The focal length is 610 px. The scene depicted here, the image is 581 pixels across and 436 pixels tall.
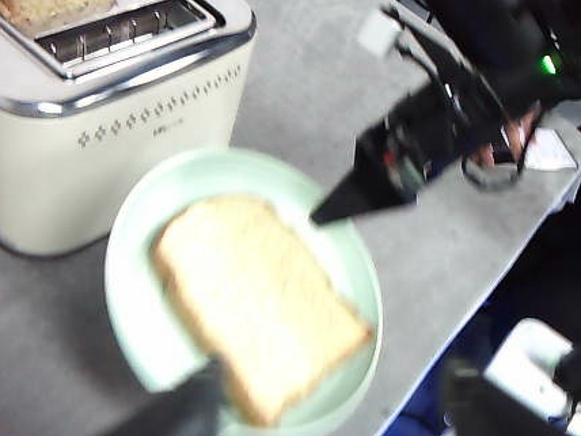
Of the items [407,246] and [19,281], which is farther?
[407,246]

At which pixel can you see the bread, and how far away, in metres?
[258,304], 0.426 metres

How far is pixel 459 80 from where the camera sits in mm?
369

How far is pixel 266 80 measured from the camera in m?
0.794

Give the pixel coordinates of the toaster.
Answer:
[68,126]

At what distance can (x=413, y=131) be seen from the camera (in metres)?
0.389

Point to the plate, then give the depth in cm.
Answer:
(145, 265), 42.8 cm

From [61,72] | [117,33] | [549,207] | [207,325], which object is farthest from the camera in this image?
[549,207]

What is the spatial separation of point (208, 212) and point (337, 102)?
393 millimetres

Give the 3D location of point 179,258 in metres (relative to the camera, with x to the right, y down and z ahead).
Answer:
(-0.076, 0.028, 0.430)

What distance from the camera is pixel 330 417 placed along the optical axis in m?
0.391

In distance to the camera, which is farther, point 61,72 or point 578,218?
point 578,218

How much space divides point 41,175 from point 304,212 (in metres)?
0.191

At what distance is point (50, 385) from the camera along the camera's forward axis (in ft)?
1.572

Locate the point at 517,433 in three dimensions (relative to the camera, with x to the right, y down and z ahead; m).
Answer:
(0.034, 0.033, 0.090)

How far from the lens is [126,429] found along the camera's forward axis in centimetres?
9.6

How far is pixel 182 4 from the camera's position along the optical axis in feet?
1.743

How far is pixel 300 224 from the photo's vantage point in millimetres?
482

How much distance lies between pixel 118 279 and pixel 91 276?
0.159m

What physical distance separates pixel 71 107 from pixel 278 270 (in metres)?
0.177
